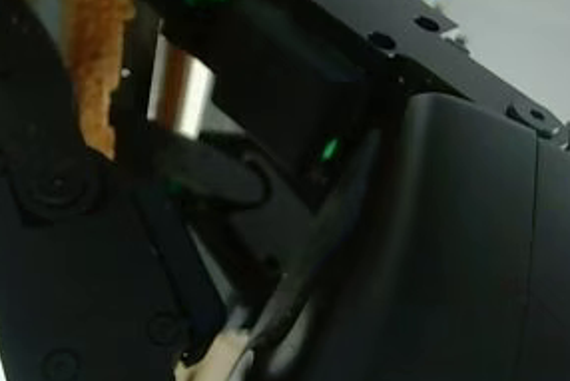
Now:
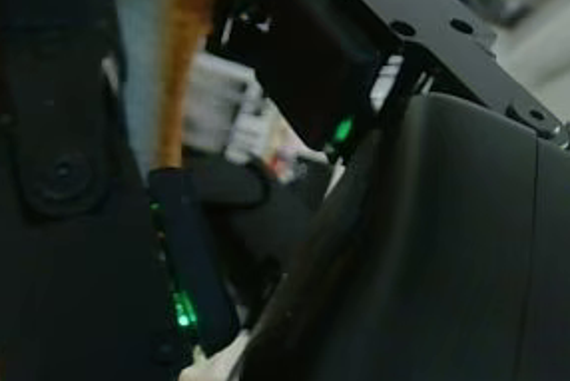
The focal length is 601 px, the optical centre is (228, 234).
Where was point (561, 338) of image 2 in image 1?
on the gripper
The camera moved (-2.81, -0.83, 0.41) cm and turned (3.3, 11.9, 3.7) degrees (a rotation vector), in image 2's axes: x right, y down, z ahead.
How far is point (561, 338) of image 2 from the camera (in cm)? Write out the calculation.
In image 1: it moves with the camera, so can't triangulate
Estimated depth: about 6.2 cm
